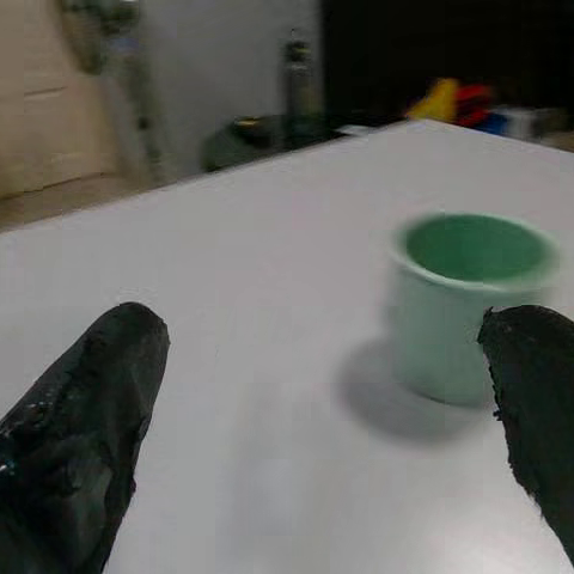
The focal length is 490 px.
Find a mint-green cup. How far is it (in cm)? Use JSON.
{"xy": [471, 298], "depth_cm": 23.5}
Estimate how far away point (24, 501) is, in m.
0.060
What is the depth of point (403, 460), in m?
0.241
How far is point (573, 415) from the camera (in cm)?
7.2
